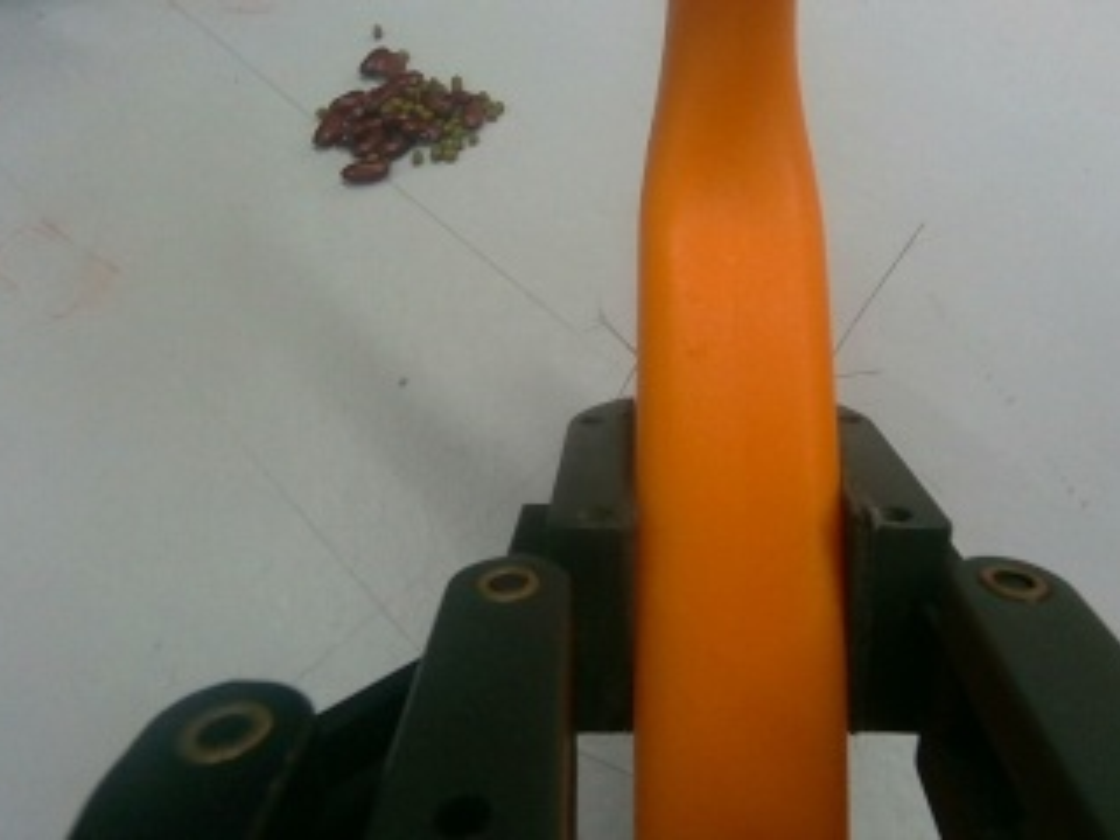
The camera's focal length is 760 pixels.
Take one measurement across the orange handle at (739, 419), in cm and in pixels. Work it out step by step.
Physical span ≈ 2.2 cm
Endpoints: (638, 419), (834, 419)
Span in pixels = 834 − 638 = 196 px
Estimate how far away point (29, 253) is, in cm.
24.8
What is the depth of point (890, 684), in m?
0.078
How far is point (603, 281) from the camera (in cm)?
24.3
